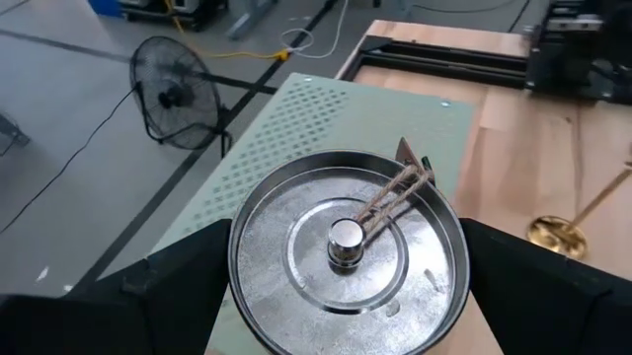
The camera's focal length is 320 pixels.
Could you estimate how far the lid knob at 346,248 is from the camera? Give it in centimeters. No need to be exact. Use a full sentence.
The distance between the lens and the lid knob at 346,248 is 10 cm.
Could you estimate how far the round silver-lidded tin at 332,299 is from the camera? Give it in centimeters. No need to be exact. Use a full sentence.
The distance between the lens and the round silver-lidded tin at 332,299 is 10 cm.
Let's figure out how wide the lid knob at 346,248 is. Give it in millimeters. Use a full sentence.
The width of the lid knob at 346,248 is 10 mm.
